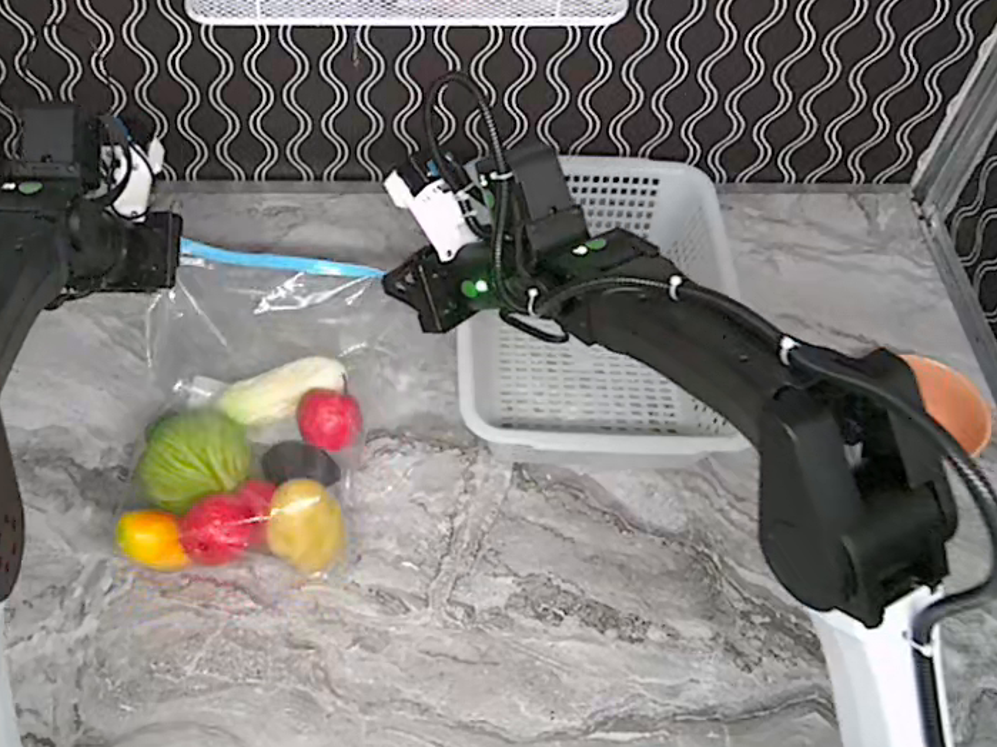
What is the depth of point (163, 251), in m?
0.88
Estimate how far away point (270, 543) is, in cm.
87.8
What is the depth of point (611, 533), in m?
0.97
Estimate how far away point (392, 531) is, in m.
0.96
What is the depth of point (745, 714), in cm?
86.6
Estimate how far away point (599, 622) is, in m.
0.91
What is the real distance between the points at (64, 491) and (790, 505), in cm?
65.9
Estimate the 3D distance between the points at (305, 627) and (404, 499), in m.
0.15
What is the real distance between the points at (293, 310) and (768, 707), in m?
0.52
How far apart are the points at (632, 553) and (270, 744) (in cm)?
35.4
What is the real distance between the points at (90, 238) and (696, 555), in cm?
59.3
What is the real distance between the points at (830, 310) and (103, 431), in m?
0.76
